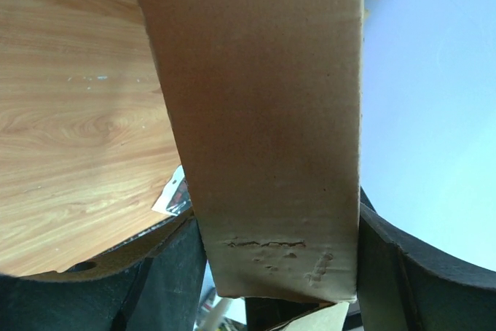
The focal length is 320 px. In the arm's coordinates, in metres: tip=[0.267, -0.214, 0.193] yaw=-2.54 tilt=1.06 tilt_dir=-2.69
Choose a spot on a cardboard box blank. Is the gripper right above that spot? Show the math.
Cardboard box blank: pixel (256, 48)
Spot straight below the gripper: (23, 67)
Gap right in the image ≈ 0.003 m
Gap up in the image ≈ 0.082 m
Image right, in the arm's axes = (cos(yaw), sin(yaw)) = (cos(-2.54), sin(-2.54)) = (-0.824, -0.566)
Image up, in the arm's axes = (-sin(yaw), cos(yaw)) = (0.566, -0.824)
Move = gap right × image right + gap up × image up = 0.003 × (-0.824, -0.566) + 0.082 × (0.566, -0.824) = (0.044, -0.069) m
Goal = tip + move = (0.267, -0.214) + (0.044, -0.069) = (0.311, -0.283) m
Length of the move = √(0.044² + (-0.069)²) = 0.082 m
Lined up (within 0.02 m)? 0.082 ≥ 0.02, so no
